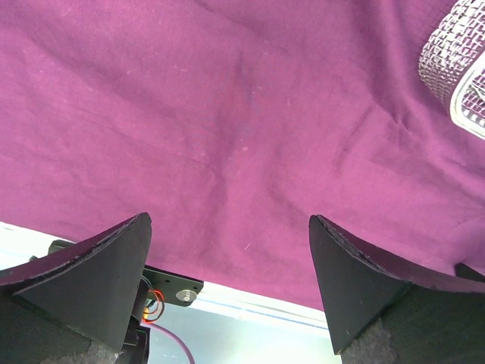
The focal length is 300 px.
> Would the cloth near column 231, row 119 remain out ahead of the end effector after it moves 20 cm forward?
no
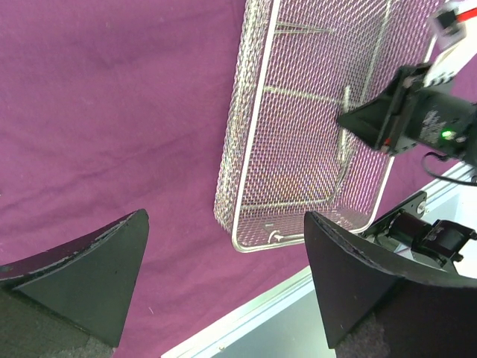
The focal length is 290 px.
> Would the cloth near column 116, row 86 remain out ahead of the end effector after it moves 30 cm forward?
no
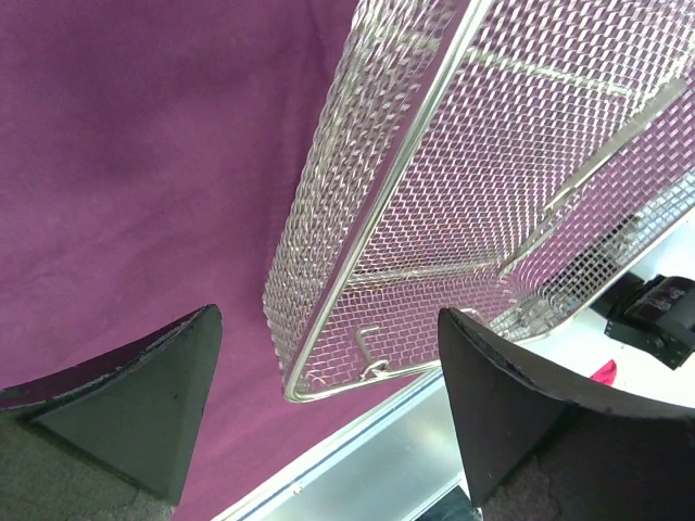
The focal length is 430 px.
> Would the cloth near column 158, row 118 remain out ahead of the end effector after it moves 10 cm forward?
no
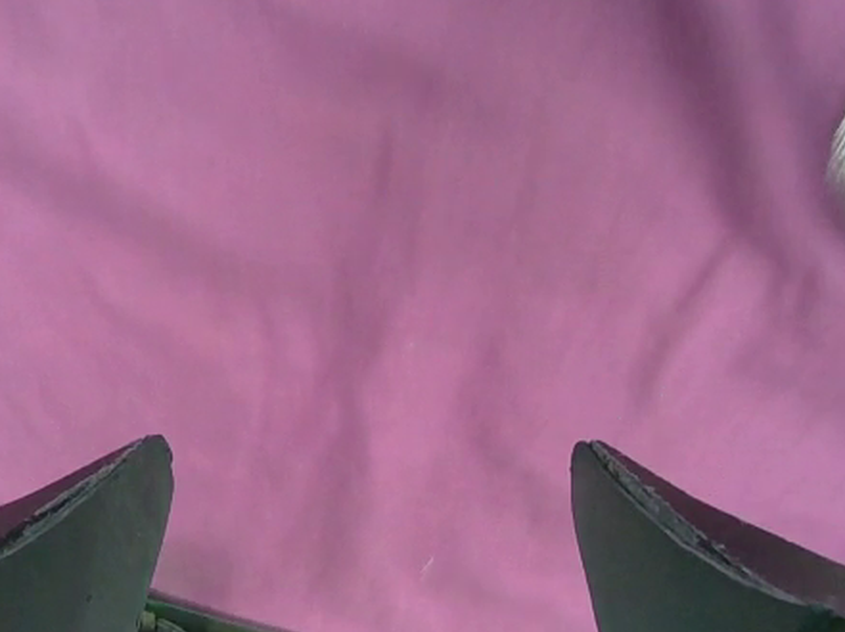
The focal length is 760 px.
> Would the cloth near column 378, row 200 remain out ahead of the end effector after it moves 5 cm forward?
yes
